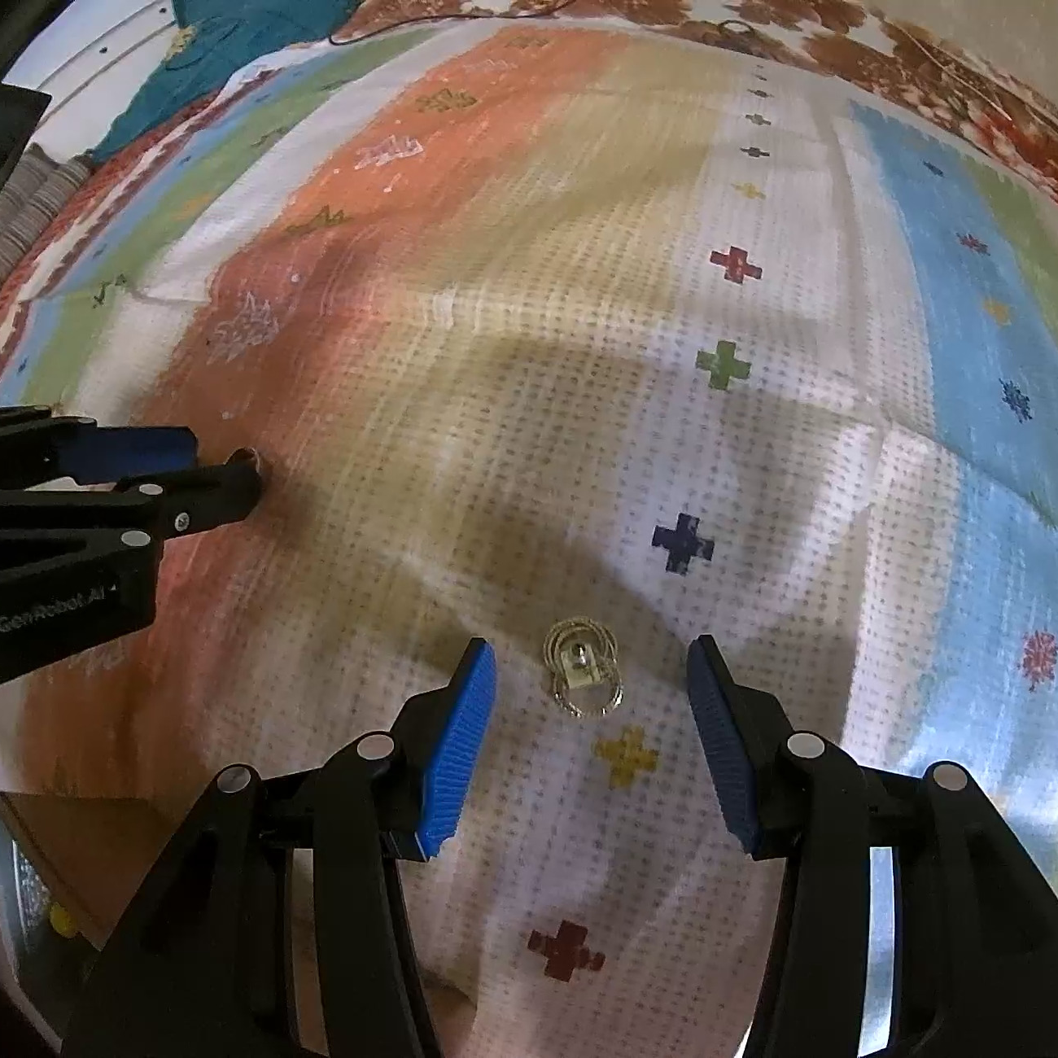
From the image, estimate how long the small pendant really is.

2.5 cm

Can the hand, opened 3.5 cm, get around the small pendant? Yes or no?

yes

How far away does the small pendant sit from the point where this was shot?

12.0 cm

